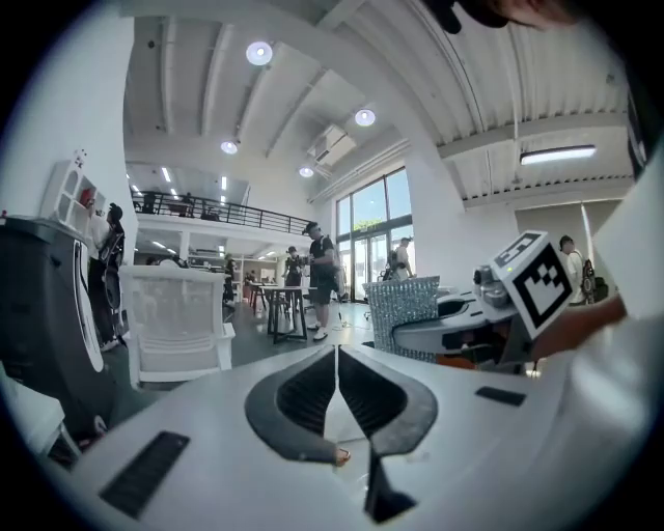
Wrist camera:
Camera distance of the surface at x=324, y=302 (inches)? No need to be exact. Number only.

93

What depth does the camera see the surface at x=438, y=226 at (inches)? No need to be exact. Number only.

120

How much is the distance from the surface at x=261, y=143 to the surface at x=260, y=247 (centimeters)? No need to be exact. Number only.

385

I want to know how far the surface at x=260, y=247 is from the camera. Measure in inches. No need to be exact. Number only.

225

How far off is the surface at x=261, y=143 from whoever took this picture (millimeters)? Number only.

4358

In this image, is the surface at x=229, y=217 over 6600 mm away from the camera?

no

